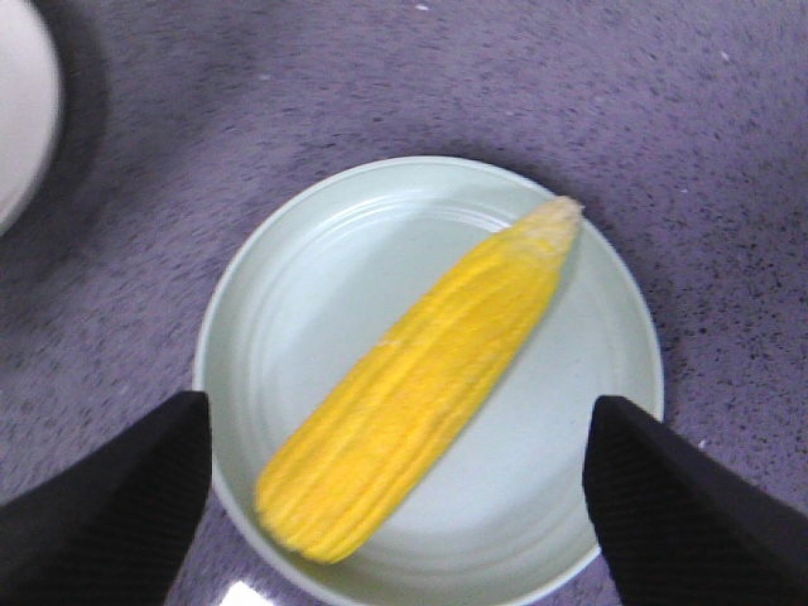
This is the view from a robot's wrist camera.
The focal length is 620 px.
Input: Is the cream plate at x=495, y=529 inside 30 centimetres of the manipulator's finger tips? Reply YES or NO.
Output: YES
